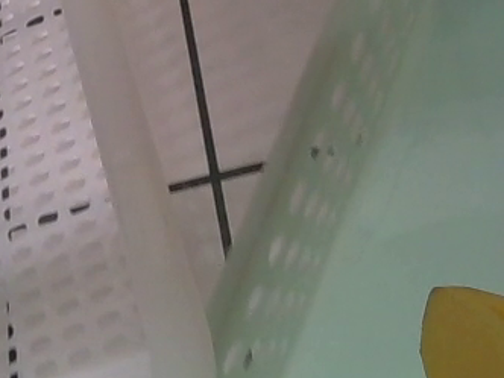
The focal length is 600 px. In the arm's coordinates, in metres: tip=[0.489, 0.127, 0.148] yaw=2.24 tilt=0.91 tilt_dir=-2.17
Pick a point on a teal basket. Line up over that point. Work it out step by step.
Teal basket: pixel (474, 132)
Where the gripper would land: (328, 334)
Gap right in the picture: about 0.057 m
Gap up in the picture: about 0.064 m
Picture right, in the arm's axes = (cos(yaw), sin(yaw)) = (cos(2.24), sin(2.24)) = (-0.620, 0.784)
Picture up, in the arm's axes = (-sin(yaw), cos(yaw)) = (-0.784, -0.620)
Move = gap right * picture right + gap up * picture up = 0.057 * (-0.620, 0.784) + 0.064 * (-0.784, -0.620) = (-0.086, 0.005) m
New position = tip + move = (0.489, 0.127) + (-0.086, 0.005) = (0.403, 0.132) m
Distance to move = sqrt((-0.086)^2 + 0.005^2) = 0.086 m
Lined up before the move (within 0.02 m)? 0.086 >= 0.02, so no
